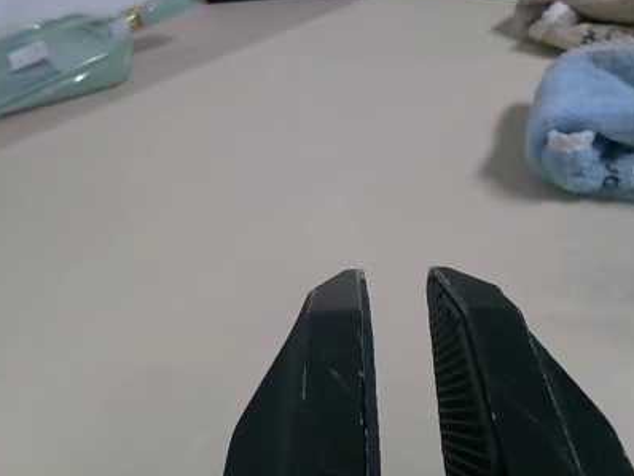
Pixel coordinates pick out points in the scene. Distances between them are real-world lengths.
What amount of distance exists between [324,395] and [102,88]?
1.617 ft

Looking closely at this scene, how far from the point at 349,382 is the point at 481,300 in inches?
0.94

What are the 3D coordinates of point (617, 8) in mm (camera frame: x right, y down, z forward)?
(249, -190, 510)

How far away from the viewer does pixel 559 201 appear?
12.97 inches

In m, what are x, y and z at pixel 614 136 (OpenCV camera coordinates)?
(0.152, -0.052, 0.316)

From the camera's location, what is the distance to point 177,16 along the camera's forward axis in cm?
69.6

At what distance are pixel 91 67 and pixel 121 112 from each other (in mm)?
69

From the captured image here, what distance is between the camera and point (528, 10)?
0.562 metres

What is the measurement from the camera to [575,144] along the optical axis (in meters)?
0.312

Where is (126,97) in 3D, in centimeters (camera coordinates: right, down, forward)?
(-14.6, -10.8, 49.0)

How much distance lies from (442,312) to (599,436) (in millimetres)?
28

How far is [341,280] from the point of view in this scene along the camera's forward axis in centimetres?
9.0

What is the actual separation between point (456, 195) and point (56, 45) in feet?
1.237

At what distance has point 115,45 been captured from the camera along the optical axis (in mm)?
530

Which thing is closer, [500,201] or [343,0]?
[500,201]

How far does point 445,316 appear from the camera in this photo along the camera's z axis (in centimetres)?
8.5

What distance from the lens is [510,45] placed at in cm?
56.4

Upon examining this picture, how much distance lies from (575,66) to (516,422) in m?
0.344

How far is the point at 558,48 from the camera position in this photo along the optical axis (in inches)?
21.65
